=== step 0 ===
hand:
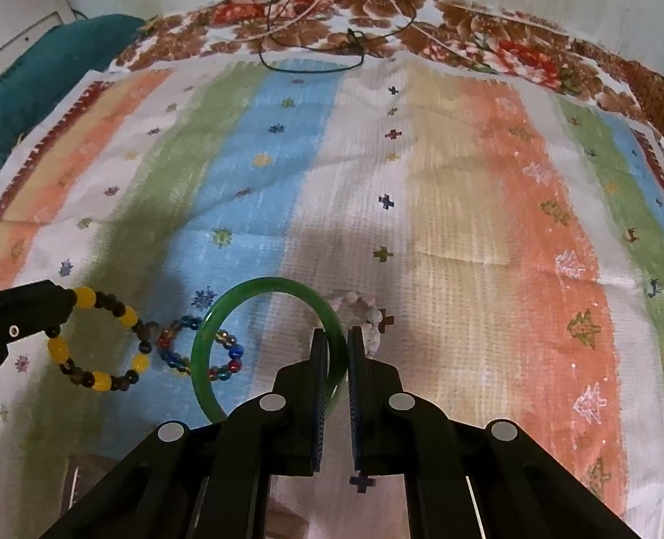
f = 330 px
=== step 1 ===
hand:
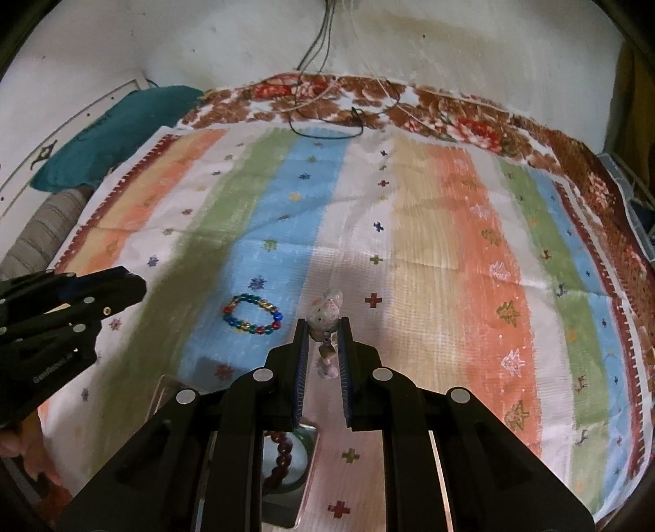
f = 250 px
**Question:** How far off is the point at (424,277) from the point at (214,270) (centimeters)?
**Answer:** 27.2 cm

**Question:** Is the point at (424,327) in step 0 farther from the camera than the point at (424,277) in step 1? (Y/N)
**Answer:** N

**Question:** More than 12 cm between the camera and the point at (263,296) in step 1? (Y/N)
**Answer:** Y

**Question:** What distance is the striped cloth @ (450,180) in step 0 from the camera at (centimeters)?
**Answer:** 31.1 cm

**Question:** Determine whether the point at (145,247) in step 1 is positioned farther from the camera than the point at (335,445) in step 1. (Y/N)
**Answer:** Y

